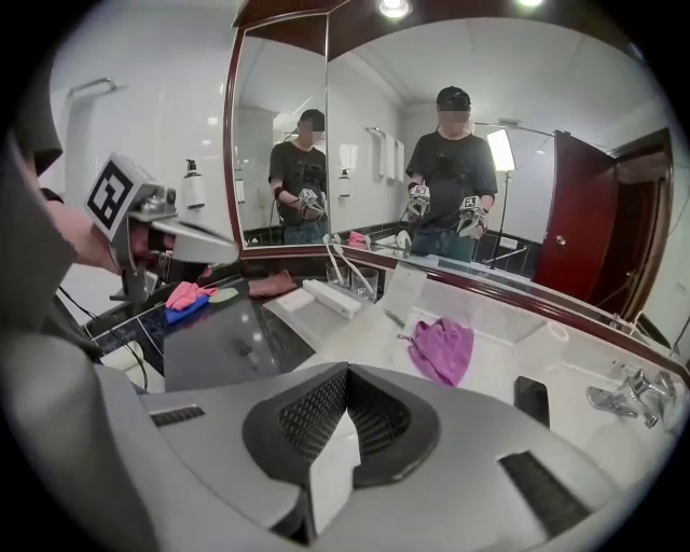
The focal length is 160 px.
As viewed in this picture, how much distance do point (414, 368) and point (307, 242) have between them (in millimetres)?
531

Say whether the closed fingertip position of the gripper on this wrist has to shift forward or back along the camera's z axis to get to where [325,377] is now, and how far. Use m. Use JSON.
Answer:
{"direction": "back", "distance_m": 0.025}

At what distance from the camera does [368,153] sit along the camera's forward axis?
40.36 inches

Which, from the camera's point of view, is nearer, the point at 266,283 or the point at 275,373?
the point at 275,373

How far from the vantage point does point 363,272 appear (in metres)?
0.494

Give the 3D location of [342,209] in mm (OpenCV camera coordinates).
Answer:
(-30, -451, 996)

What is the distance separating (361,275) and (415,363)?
0.914ft

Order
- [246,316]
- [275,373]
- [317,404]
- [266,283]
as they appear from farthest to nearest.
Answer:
1. [266,283]
2. [246,316]
3. [275,373]
4. [317,404]

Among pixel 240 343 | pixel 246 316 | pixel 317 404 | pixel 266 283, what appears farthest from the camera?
pixel 266 283

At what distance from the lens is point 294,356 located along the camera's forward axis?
12.35 inches

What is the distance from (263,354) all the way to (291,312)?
11.5 centimetres

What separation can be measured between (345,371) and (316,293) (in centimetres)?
34.8

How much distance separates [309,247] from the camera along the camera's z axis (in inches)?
23.44

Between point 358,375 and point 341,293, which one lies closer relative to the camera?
point 358,375

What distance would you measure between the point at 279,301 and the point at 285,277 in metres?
0.232

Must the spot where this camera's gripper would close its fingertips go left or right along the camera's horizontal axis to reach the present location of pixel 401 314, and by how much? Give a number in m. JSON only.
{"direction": "right", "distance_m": 0.142}

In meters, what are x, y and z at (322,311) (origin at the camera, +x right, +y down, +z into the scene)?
(-0.059, 0.077, 0.386)

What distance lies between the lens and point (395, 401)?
0.207 ft

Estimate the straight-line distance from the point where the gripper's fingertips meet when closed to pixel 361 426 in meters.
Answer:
0.052

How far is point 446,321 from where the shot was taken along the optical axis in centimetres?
32.8

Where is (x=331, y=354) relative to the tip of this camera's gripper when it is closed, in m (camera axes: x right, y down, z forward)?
(-0.026, 0.104, 0.215)

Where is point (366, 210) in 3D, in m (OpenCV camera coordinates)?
(0.148, -0.535, 1.199)

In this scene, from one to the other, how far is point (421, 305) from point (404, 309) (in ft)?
0.301

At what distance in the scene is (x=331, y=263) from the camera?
0.553 meters

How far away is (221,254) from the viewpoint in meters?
0.142

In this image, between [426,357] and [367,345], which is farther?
[367,345]

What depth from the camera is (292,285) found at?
22.28 inches
